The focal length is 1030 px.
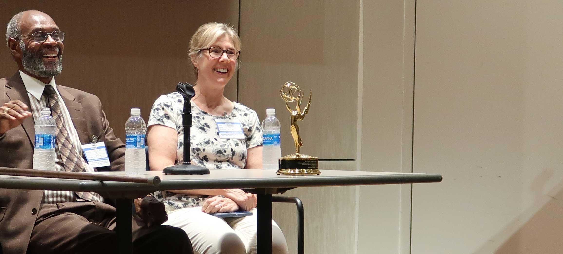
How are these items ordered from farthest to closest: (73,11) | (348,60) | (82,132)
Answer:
(348,60) > (73,11) > (82,132)

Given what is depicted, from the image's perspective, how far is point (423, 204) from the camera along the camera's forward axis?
17.9 feet

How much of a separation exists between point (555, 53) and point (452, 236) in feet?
3.56

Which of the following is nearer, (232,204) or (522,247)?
(232,204)

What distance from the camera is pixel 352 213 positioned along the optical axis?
16.5 feet

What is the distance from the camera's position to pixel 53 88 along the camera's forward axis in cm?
330

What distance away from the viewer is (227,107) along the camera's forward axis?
3.73 metres

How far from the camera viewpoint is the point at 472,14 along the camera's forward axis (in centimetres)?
540

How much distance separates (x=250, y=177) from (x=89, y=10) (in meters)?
1.99

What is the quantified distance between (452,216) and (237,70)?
1485 mm

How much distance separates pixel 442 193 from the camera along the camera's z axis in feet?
17.9

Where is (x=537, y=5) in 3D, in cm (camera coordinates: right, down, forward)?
(132, -63, 535)

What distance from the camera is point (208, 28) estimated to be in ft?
12.0

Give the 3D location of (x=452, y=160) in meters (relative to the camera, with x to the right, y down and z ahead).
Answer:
(0.90, 0.18, 5.43)

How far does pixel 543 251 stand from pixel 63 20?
274 centimetres

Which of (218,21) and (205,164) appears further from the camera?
(218,21)

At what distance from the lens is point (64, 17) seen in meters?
4.28

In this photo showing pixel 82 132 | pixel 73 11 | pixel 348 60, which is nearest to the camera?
pixel 82 132

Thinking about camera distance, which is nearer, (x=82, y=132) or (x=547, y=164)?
(x=82, y=132)

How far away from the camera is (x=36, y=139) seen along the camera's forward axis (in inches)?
114

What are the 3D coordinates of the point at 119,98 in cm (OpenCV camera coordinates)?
(-69, -12, 438)

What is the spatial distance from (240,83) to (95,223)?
181 cm

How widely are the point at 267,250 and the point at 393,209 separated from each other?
7.98ft
